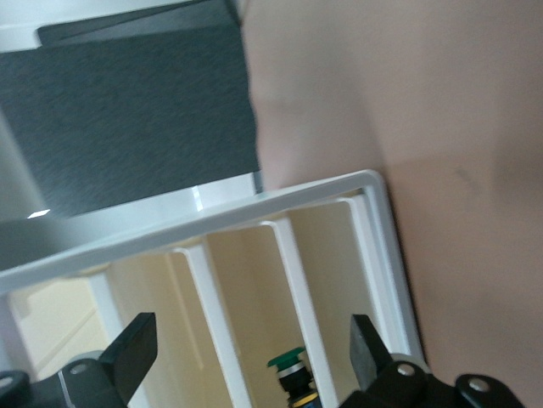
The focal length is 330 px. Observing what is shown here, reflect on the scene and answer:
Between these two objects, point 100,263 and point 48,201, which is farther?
point 48,201

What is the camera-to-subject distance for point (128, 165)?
8.313 feet

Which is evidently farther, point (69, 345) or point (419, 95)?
point (69, 345)

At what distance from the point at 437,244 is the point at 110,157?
2.652m

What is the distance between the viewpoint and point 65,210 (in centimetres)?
248.0

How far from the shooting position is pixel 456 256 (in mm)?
212

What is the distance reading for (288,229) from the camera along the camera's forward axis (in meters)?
0.250

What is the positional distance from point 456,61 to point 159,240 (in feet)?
0.675

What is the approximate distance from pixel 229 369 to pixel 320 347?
73mm

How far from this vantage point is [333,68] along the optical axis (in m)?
0.304

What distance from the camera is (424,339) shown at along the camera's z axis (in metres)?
0.271

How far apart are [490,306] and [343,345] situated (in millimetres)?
122

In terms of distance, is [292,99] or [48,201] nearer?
[292,99]

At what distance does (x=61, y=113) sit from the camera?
2265 millimetres

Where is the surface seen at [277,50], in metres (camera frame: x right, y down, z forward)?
(0.005, -0.205, 0.429)

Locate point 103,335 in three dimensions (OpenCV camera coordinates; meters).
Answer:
(-0.118, 0.089, 0.227)

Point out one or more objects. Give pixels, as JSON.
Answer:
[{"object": "green-capped button", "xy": [290, 365]}]

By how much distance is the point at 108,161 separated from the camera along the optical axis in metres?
2.473
